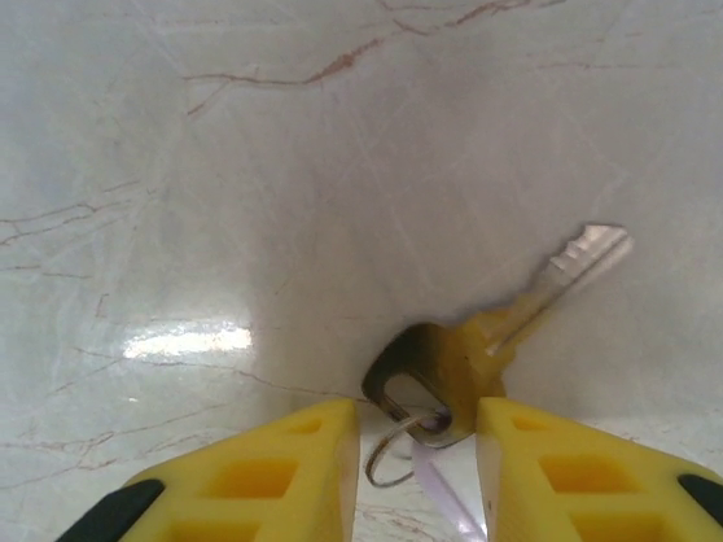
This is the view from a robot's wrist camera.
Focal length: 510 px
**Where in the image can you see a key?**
x=518, y=319

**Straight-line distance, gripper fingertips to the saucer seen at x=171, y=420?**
not in this picture

